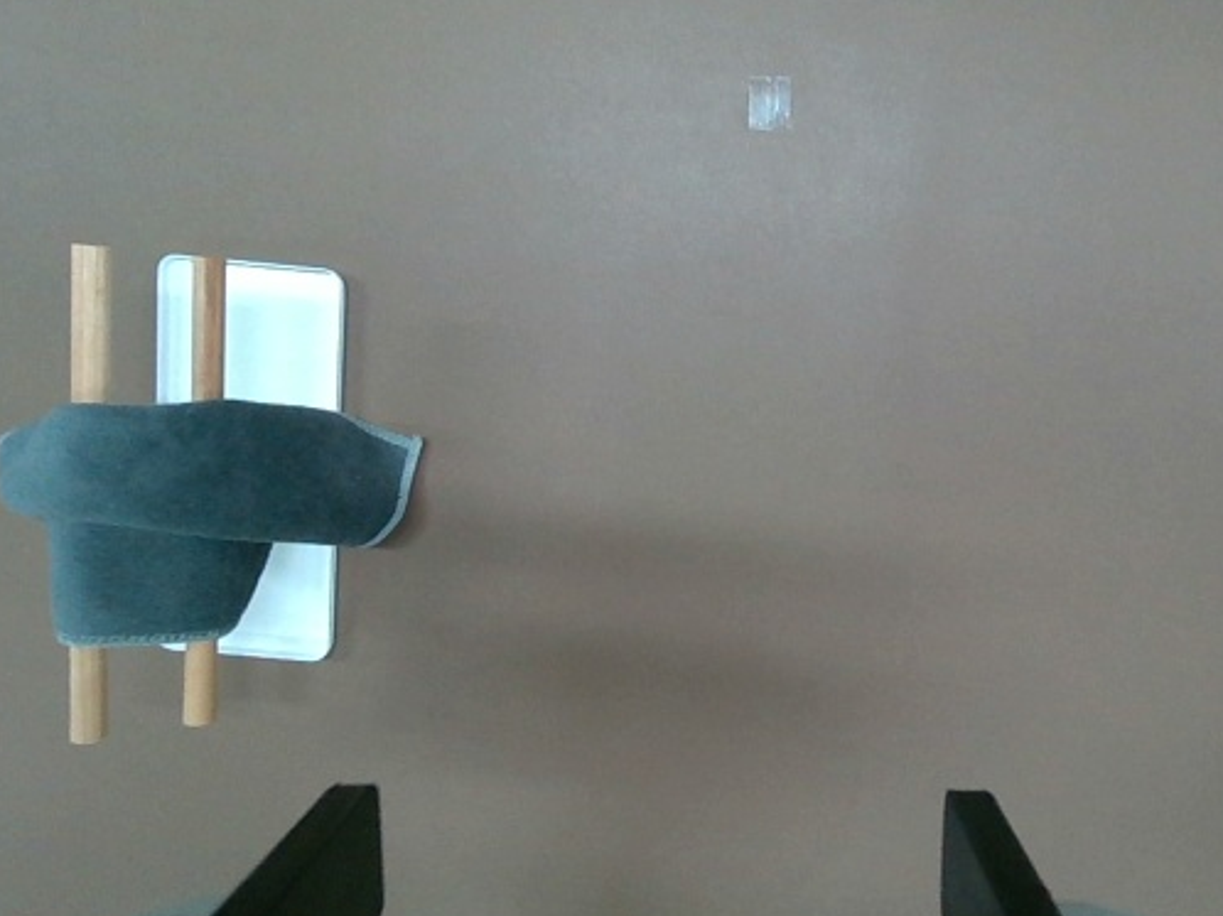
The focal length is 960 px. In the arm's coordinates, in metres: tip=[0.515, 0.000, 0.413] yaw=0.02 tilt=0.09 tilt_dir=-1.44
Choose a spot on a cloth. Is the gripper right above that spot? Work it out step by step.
Cloth: at (192, 499)
Where the gripper would land: (703, 432)
Error right in the picture ≈ -0.242 m
Error up in the picture ≈ -0.006 m
Picture right, in the arm's axes = (cos(yaw), sin(yaw)) = (cos(0.02), sin(0.02)) = (1.000, 0.020)
Picture up, in the arm's axes = (-sin(yaw), cos(yaw)) = (-0.020, 1.000)
Move = error right × picture right + error up × picture up = -0.242 × (1.000, 0.020) + (-0.006) × (-0.020, 1.000) = (-0.242, -0.011) m
Target = tip + move = (0.515, 0.000) + (-0.242, -0.011) = (0.273, -0.011) m
Distance to move = √((-0.242)² + (-0.011)²) = 0.242 m
Lined up (within 0.02 m)? 0.242 ≥ 0.02, so no
